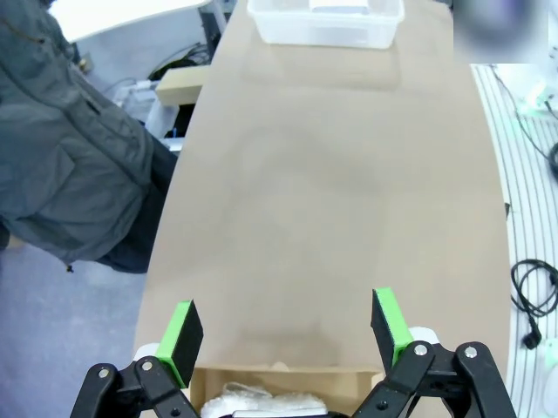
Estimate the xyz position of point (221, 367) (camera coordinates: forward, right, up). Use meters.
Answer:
(0.353, -0.074, -0.188)

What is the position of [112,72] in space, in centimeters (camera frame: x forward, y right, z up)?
(211.9, -136.3, 113.8)

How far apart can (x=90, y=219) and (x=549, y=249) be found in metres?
0.99

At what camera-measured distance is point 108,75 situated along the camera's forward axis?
211.3 cm

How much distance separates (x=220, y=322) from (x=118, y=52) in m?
2.69

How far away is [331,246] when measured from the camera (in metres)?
0.47

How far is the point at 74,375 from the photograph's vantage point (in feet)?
4.19

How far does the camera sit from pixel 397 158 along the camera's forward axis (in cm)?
51.5

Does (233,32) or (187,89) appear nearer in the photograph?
(233,32)

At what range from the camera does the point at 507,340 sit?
381 millimetres

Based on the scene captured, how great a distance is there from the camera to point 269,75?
2.027 feet

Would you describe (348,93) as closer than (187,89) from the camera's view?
Yes

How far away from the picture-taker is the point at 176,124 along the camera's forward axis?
1.63 metres

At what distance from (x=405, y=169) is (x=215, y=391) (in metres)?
0.47

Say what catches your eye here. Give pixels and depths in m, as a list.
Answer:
- wrapped clock (261,403): 0.341 m

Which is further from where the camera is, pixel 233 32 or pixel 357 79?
pixel 233 32

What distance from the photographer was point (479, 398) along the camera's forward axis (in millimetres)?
68

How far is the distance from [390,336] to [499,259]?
45.4 cm
